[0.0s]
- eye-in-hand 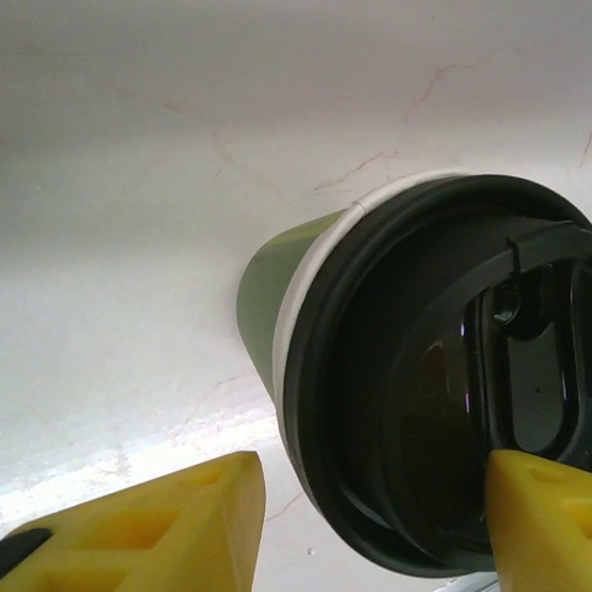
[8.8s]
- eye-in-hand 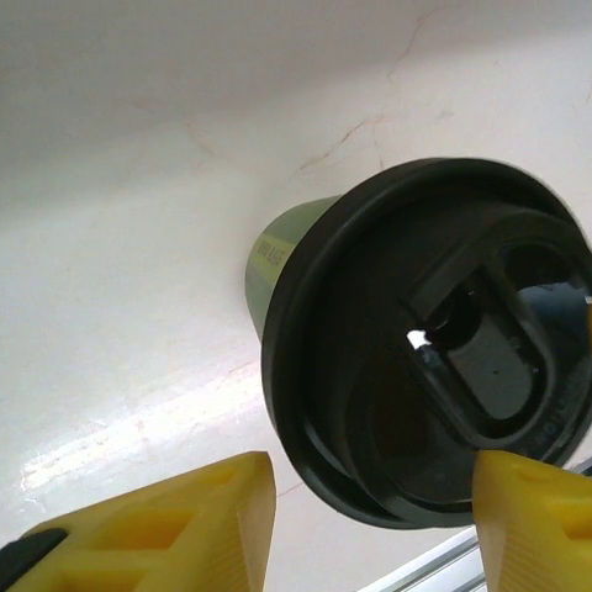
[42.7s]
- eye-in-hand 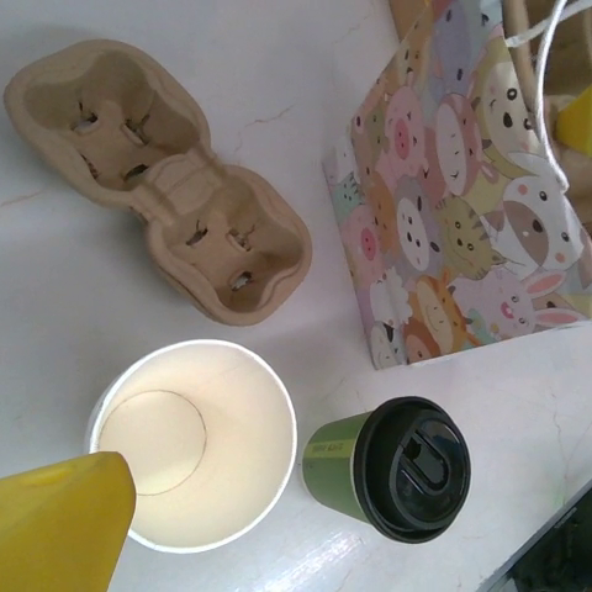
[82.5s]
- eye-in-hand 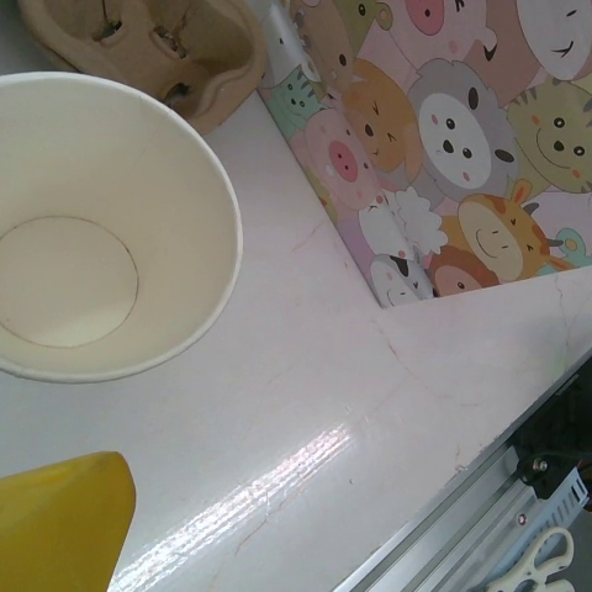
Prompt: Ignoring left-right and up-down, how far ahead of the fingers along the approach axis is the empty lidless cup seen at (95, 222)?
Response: About 15 cm.

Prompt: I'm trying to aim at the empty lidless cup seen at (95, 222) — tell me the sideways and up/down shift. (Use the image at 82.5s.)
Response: Left by 13 cm; up by 0 cm.

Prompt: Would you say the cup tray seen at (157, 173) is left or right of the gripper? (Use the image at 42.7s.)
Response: Left.

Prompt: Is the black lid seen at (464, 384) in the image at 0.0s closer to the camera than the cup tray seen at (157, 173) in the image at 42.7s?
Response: Yes.

